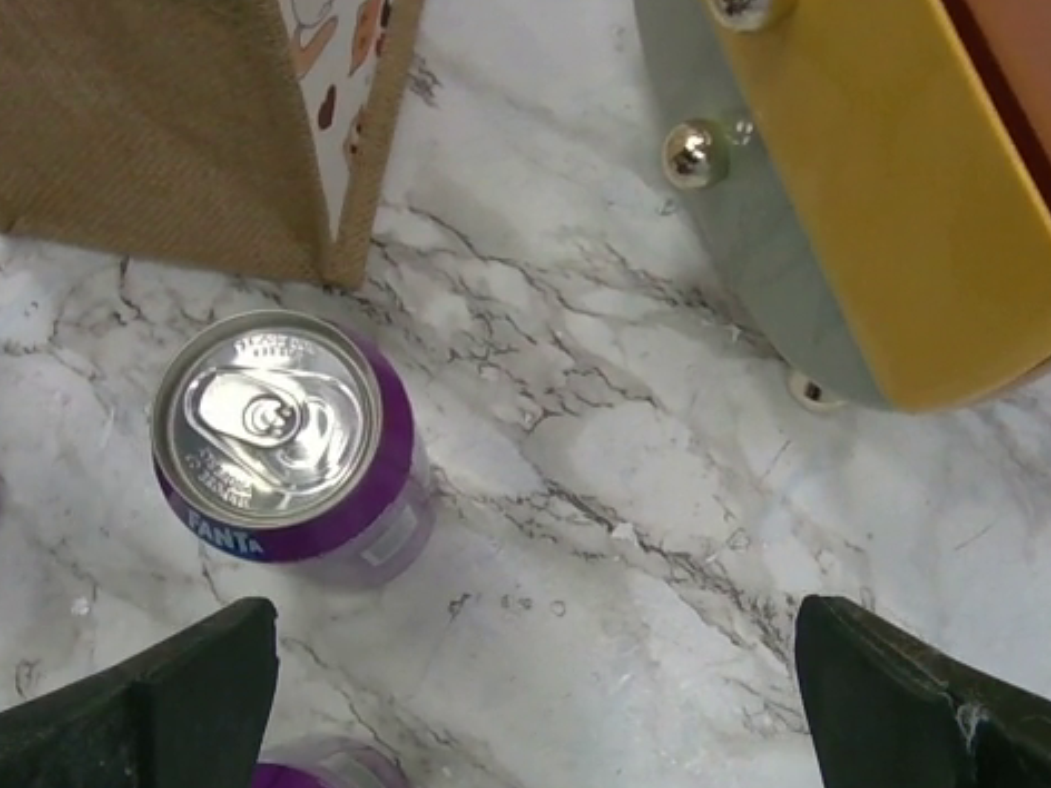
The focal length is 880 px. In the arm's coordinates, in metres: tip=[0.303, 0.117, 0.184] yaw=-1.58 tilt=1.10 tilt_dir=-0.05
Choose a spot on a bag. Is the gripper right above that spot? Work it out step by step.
Bag: at (150, 101)
Going straight down, the gripper lands at: (510, 658)
Error right in the image ≈ -0.110 m
Error up in the image ≈ 0.159 m
Image right, in the arm's axes = (cos(yaw), sin(yaw)) = (cos(-1.58), sin(-1.58)) = (-0.009, -1.000)
Image up, in the arm's axes = (-sin(yaw), cos(yaw)) = (1.000, -0.009)
Move = error right × image right + error up × image up = -0.110 × (-0.009, -1.000) + 0.159 × (1.000, -0.009) = (0.160, 0.109) m
Target = tip + move = (0.303, 0.117) + (0.160, 0.109) = (0.463, 0.226) m
Length of the move = √(0.160² + 0.109²) = 0.194 m
Lined up (within 0.02 m)? 0.194 ≥ 0.02, so no
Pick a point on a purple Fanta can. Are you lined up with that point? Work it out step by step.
Purple Fanta can: at (283, 468)
Going straight down, the gripper lands at: (510, 658)
Error right in the image ≈ -0.057 m
Error up in the image ≈ 0.039 m
Image right, in the arm's axes = (cos(yaw), sin(yaw)) = (cos(-1.58), sin(-1.58)) = (-0.009, -1.000)
Image up, in the arm's axes = (-sin(yaw), cos(yaw)) = (1.000, -0.009)
Move = error right × image right + error up × image up = -0.057 × (-0.009, -1.000) + 0.039 × (1.000, -0.009) = (0.040, 0.057) m
Target = tip + move = (0.303, 0.117) + (0.040, 0.057) = (0.343, 0.174) m
Length of the move = √(0.040² + 0.057²) = 0.070 m
Lined up (within 0.02 m)? 0.070 ≥ 0.02, so no
